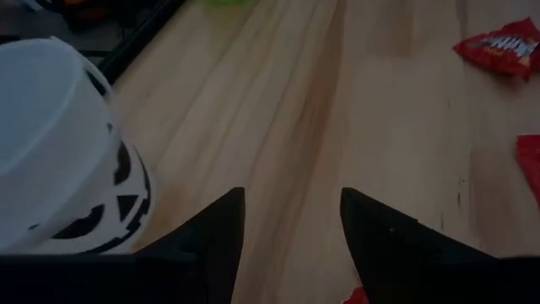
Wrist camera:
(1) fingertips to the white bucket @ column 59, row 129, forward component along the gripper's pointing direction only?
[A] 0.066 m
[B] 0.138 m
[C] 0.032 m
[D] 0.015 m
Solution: [C]
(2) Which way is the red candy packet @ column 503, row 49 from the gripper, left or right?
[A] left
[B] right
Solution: [B]
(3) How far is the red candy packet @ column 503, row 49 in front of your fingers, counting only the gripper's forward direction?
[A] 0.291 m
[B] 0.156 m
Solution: [B]
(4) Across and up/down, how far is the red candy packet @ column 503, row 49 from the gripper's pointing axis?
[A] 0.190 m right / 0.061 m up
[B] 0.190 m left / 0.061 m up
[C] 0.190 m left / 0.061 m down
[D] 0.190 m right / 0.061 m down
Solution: [A]
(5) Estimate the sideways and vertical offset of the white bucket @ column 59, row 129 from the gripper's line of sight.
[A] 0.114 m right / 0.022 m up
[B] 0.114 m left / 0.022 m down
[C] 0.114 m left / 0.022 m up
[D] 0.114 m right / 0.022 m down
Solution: [C]
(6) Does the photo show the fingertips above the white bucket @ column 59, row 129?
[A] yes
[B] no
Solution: [B]
